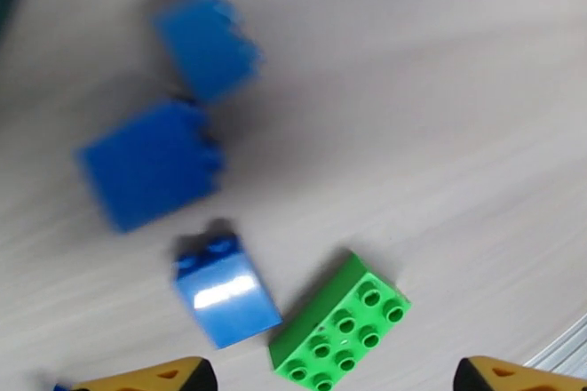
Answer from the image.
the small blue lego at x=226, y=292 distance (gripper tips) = 2.5 in
